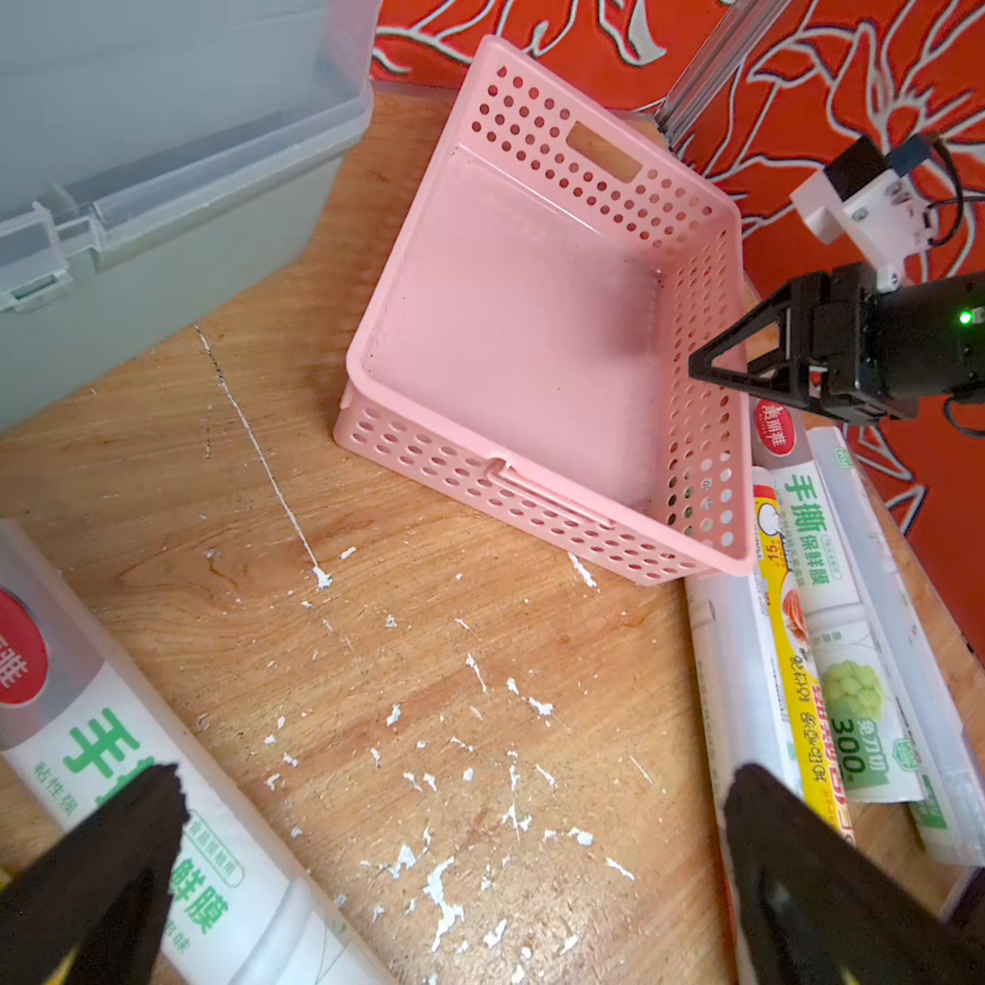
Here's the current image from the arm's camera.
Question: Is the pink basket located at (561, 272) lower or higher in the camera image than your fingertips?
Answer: higher

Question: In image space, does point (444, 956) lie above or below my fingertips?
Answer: below

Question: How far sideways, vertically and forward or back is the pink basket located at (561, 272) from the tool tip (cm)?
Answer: 10.0 centimeters right, 2.1 centimeters up and 43.5 centimeters forward

